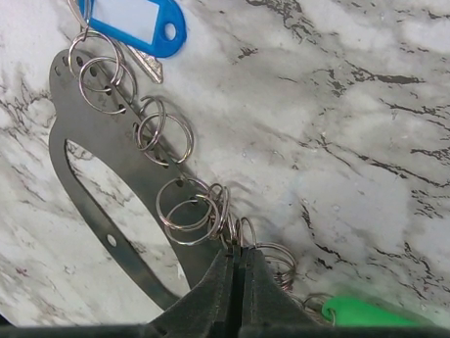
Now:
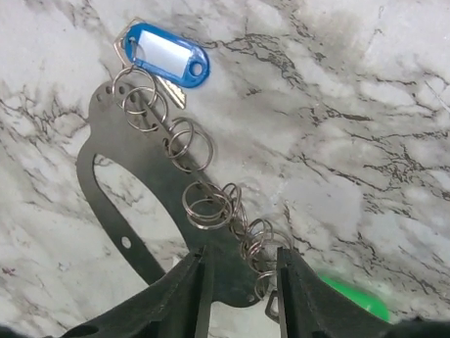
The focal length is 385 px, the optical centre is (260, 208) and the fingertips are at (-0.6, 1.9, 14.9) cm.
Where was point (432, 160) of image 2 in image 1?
out of view
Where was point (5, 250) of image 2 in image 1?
[14, 250]
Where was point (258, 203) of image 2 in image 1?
[268, 203]
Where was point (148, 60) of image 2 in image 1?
[108, 21]
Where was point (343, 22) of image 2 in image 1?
out of view
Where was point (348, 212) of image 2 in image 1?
[390, 215]
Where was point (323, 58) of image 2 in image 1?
out of view
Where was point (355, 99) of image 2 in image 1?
[396, 51]
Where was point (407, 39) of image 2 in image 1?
out of view
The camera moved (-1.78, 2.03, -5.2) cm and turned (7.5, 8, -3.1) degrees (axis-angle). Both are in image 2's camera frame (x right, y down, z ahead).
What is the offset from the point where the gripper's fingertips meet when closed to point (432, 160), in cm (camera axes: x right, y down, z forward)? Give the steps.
Same point in image 1: out of view, so can't triangulate
Depth by eye: about 17.0 cm
Right of the camera = (x - centre x) * depth / focal length = (432 - 260) * 17.0 / 385 = 7.6 cm
Down from the camera = (y - centre y) * depth / focal length = (160 - 208) * 17.0 / 385 = -2.1 cm
Offset = (right, down, depth) - fingertips = (7.6, -2.1, 17.0) - (-0.6, 1.9, 14.9) = (8.2, -4.0, 2.1) cm
Would the fingertips close on that exact spot? no
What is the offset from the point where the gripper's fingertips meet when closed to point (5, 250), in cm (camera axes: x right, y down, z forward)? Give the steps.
Same point in image 1: (14, 250)
Lens distortion: small
With the camera's turn undone = (14, 250) rotated by (-7.5, -8, 3.1) degrees = (-80, 293)
Parallax in x = -80 - 5 = -85 px
Pixels from centre = -80 - 260 = -340 px
Depth = (focal length * move right - pixels from centre * move ahead) / parallax = (385 * (-1.78) - (-340) * (-5.2)) / (-85) = (-685.3 - 1768) / (-85) = -2453.3 / (-85) = 28.9 cm
Right of the camera: about -19.4 cm
Down from the camera: about 3.2 cm
Offset = (right, down, depth) - fingertips = (-19.4, 3.2, 28.9) - (-0.6, 1.9, 14.9) = (-18.8, 1.3, 14.0) cm
Would the fingertips close on that exact spot? no
